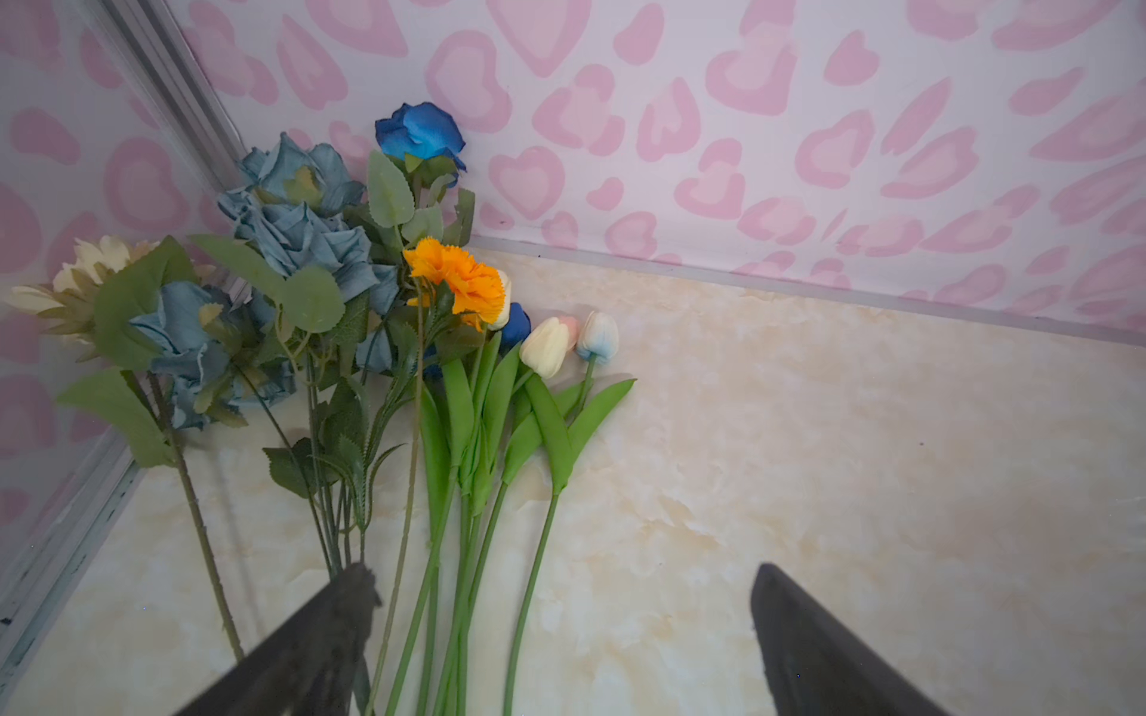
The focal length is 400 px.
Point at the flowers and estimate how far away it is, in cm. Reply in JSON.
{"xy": [458, 291], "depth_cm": 26.9}
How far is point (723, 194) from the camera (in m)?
0.38
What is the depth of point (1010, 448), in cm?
35.3
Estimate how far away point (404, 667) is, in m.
0.22
